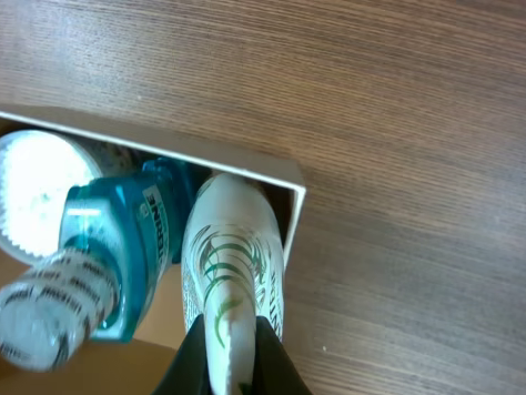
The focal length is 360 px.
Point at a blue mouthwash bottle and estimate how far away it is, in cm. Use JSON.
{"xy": [79, 299], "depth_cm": 11.9}
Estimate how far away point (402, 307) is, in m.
0.28
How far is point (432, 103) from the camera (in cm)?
24.9
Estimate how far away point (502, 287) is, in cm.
27.3
